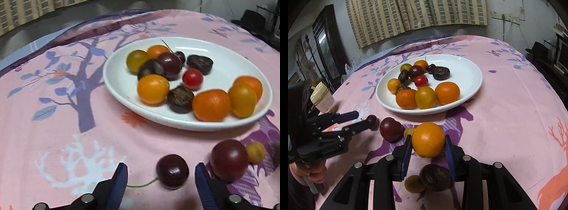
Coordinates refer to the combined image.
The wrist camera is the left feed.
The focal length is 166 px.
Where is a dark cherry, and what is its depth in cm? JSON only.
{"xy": [172, 171], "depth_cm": 13.0}
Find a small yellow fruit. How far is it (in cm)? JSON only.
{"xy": [256, 152], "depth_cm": 14.9}
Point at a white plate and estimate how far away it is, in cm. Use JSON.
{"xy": [238, 56], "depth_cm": 27.7}
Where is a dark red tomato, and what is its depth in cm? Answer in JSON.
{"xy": [229, 159], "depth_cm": 13.1}
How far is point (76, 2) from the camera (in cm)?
60.9
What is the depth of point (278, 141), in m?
0.178
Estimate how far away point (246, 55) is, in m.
0.344
